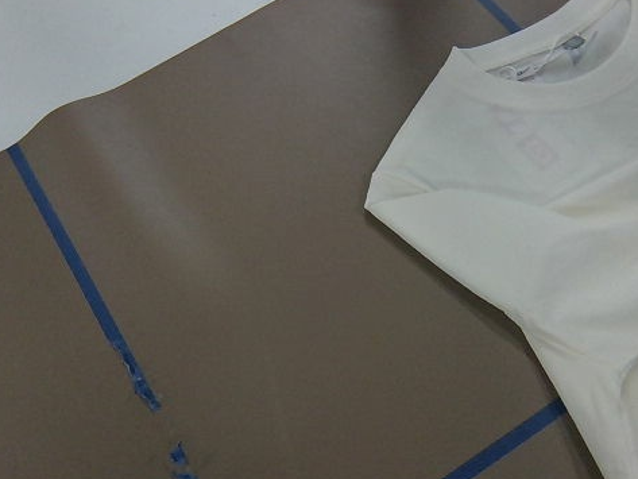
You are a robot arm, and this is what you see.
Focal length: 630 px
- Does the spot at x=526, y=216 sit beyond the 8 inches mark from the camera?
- yes
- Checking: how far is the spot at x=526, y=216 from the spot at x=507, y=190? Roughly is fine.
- about 1 inch
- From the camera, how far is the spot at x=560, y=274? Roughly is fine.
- about 17 inches
